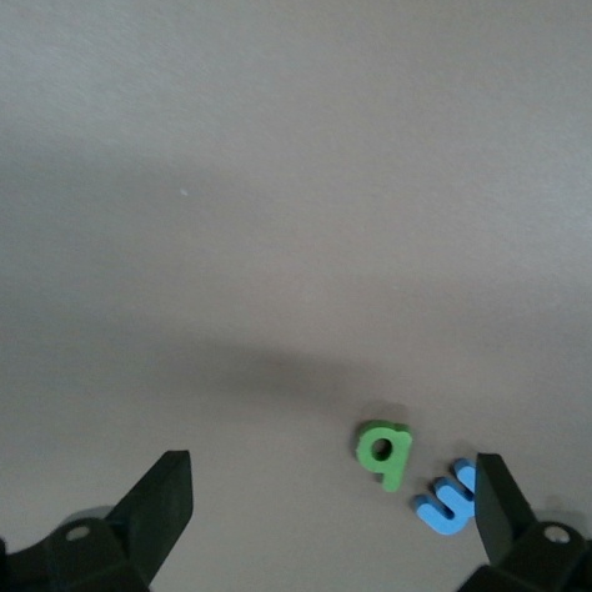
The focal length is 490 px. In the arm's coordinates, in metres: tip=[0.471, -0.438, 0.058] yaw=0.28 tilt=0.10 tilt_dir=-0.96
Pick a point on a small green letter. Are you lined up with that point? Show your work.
Small green letter: pixel (382, 445)
Where the gripper would land: (337, 405)
Gap right in the image ≈ 0.021 m
Gap up in the image ≈ -0.020 m
Image right, in the arm's axes = (cos(yaw), sin(yaw)) = (cos(0.28), sin(0.28)) = (0.961, 0.276)
Image up, in the arm's axes = (-sin(yaw), cos(yaw)) = (-0.276, 0.961)
Move = gap right × image right + gap up × image up = 0.021 × (0.961, 0.276) + (-0.020) × (-0.276, 0.961) = (0.026, -0.013) m
Goal = tip + move = (0.471, -0.438) + (0.026, -0.013) = (0.497, -0.451) m
Length of the move = √(0.026² + (-0.013)²) = 0.029 m
Lined up (within 0.02 m)? 0.029 ≥ 0.02, so no
